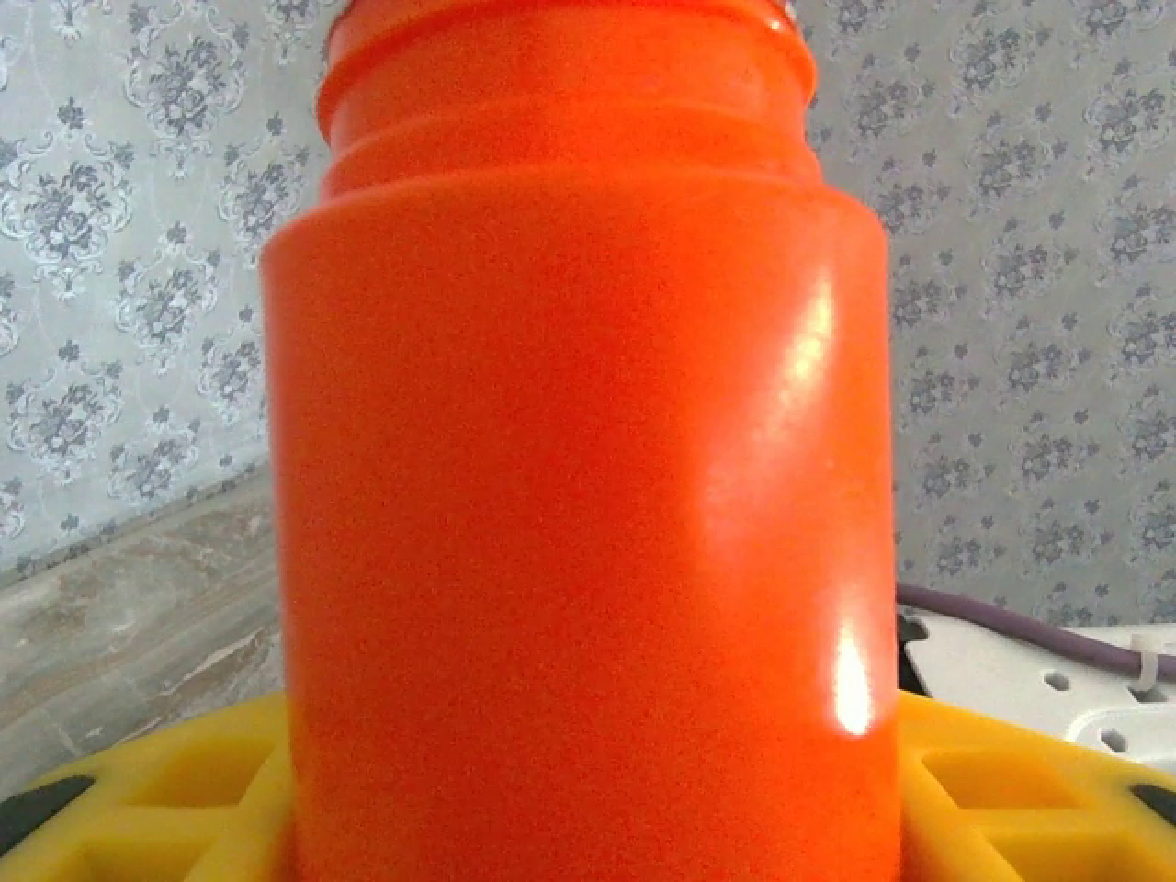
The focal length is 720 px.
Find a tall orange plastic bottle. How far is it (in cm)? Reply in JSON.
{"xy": [577, 294], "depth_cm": 4.8}
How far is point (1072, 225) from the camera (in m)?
0.596
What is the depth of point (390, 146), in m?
0.054
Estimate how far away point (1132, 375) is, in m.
0.611
